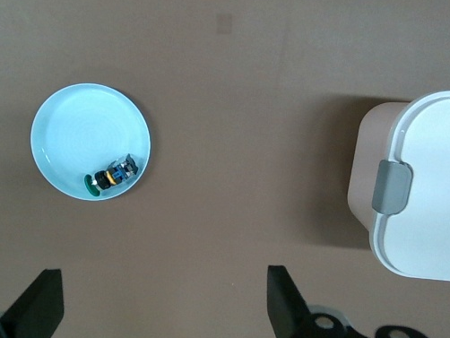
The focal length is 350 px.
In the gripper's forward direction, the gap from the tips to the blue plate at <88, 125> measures 38 cm.
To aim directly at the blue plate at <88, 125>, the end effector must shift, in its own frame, up.
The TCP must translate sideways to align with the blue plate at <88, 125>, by 15 cm left.
